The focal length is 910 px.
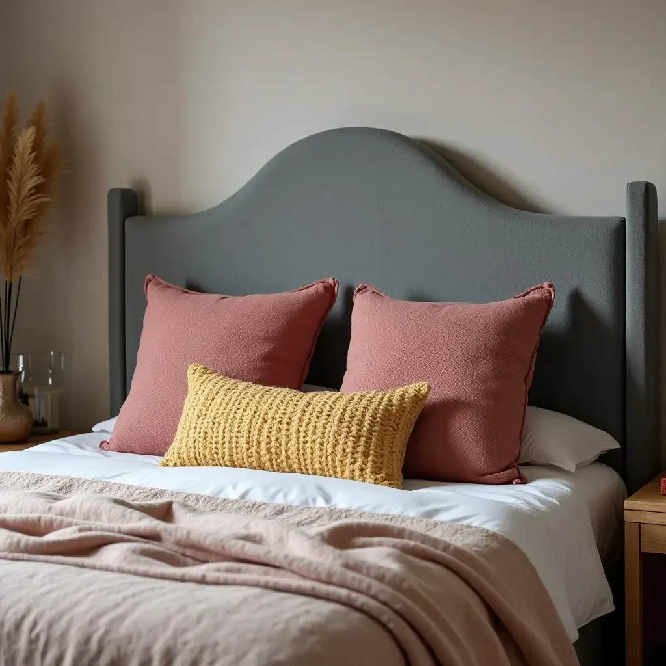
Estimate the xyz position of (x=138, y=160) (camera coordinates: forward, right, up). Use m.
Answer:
(3.14, -0.67, 0.59)

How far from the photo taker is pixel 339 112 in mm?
2793

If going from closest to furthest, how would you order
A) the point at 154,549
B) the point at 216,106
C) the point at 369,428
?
1. the point at 154,549
2. the point at 369,428
3. the point at 216,106

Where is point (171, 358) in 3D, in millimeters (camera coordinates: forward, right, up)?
(2518, -446, -71)

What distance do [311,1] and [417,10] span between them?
362 mm

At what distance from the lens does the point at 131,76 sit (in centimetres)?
314

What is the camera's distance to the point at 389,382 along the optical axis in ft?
7.20

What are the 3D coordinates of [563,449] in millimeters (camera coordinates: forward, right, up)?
(2152, 543, -274)

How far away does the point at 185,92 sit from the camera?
10.0 ft

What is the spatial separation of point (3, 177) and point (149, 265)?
0.57m

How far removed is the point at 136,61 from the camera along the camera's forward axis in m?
3.13

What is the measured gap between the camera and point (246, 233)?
9.26 feet

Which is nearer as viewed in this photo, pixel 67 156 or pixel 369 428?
pixel 369 428

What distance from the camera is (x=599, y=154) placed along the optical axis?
8.00ft

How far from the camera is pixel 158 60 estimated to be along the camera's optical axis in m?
3.09

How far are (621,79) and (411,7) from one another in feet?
2.15

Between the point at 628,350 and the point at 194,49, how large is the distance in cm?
172

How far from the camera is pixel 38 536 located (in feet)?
5.00

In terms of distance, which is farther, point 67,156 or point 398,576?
point 67,156

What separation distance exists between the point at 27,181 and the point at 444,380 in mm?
1609

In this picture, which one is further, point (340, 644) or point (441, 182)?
point (441, 182)

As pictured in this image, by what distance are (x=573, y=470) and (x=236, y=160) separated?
1506 mm

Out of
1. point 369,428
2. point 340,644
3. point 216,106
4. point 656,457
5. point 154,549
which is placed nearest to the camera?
point 340,644
